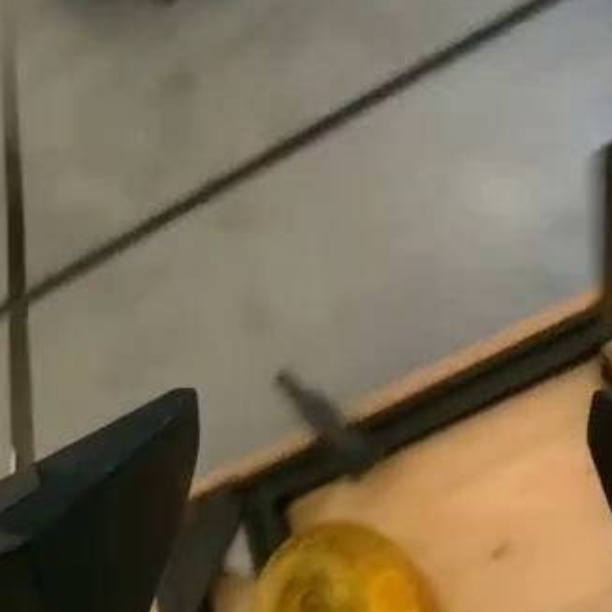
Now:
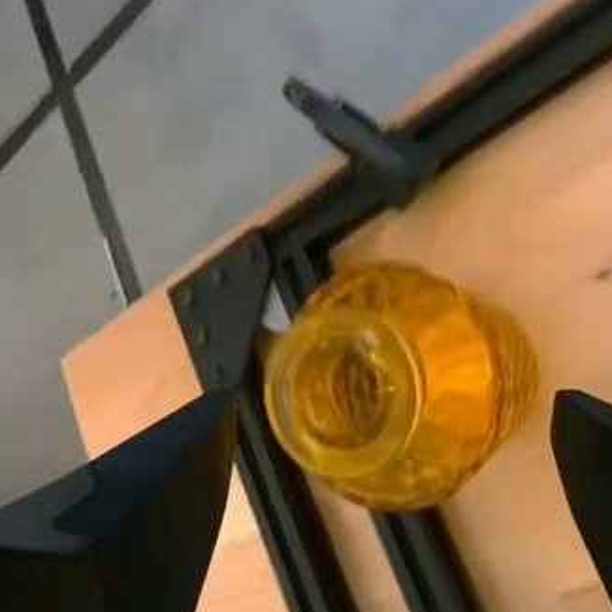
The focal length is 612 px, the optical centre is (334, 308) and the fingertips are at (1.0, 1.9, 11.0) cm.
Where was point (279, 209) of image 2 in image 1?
[254, 467]
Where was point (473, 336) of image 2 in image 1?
[406, 589]
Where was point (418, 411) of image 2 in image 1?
out of view
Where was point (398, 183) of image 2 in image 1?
[352, 462]
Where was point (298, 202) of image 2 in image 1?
[271, 464]
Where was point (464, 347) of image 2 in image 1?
[400, 597]
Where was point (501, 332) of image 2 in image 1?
[425, 589]
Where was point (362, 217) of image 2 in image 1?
[319, 483]
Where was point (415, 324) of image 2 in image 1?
[367, 573]
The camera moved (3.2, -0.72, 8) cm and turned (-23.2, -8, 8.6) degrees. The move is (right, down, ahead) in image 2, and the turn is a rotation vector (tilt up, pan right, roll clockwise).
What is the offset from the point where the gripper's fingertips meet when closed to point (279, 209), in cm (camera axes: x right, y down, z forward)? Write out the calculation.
Match in image 1: (254, 467)
Lens distortion: small
With the camera's turn undone = (254, 467) rotated by (23.2, 8, -8.6) degrees = (347, 219)
Disparity in x = 347 - 279 = 68 px
Pixels from centre = 347 - 334 = 13 px
Depth = (focal length · move right - pixels from centre · move ahead) / disparity = (612 · 3.2 - 13 · 8) / 68 = (1958.4 - 104) / 68 = 1854.4 / 68 = 27.3 cm
Right of the camera = (x - centre x) · depth / focal length = (279 - 334) · 27.3 / 612 = -2.5 cm
Down from the camera = (y - centre y) · depth / focal length = (209 - 308) · 27.3 / 612 = -4.4 cm
Offset = (right, down, depth) - fingertips = (-2.5, -4.4, 27.3) - (1.0, 1.9, 11.0) = (-3.5, -6.3, 16.3) cm
Between the fingers? no
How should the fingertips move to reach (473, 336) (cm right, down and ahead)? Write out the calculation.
Match in image 1: (406, 589)
Lens distortion: small
With the camera's turn undone = (406, 589) rotated by (23.2, 8, -8.6) degrees = (506, 309)
Disparity in x = 506 - 473 = 33 px
Pixels from centre = 506 - 334 = 172 px
Depth = (focal length · move right - pixels from centre · move ahead) / disparity = (612 · 3.2 - 172 · 8) / 33 = (1958.4 - 1376) / 33 = 582.4 / 33 = 17.6 cm
Right of the camera = (x - centre x) · depth / focal length = (473 - 334) · 17.6 / 612 = 4.0 cm
Down from the camera = (y - centre y) · depth / focal length = (336 - 308) · 17.6 / 612 = 0.8 cm
Offset = (right, down, depth) - fingertips = (4.0, 0.8, 17.6) - (1.0, 1.9, 11.0) = (3.0, -1.1, 6.6) cm
Between the fingers? no
